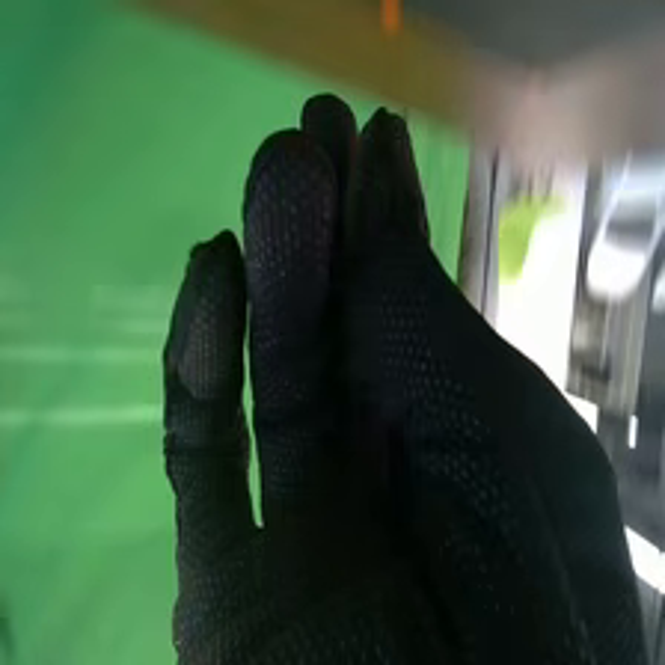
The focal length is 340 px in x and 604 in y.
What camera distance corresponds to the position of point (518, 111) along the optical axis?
1.130ft

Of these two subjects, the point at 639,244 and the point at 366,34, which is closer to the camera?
the point at 366,34

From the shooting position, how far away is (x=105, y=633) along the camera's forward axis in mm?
1107

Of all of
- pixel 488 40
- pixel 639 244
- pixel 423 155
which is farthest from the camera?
pixel 639 244

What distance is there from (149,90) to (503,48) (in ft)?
3.307

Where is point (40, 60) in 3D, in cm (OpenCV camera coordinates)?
(-76.0, -39.0, 85.6)

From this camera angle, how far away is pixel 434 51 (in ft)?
0.921

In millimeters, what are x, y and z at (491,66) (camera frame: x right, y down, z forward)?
(133, -127, 286)

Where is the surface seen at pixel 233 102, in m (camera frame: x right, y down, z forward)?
(-0.331, -0.413, 1.076)

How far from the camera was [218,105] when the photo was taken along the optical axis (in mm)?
1056

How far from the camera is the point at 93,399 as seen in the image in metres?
0.997

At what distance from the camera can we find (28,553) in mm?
978

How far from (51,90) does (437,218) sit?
1.251 m

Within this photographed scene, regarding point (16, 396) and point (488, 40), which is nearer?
point (488, 40)

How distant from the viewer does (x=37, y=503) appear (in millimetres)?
972

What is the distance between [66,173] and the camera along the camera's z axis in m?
0.902

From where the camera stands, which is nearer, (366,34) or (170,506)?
(366,34)

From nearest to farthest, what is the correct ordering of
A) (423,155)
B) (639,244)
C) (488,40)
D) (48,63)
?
(488,40) < (48,63) < (423,155) < (639,244)

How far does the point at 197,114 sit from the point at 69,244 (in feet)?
1.342

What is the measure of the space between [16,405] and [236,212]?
2.209 feet

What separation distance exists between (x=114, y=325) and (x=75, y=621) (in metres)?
0.562

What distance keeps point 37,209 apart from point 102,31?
320 mm

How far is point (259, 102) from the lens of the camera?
110.7cm
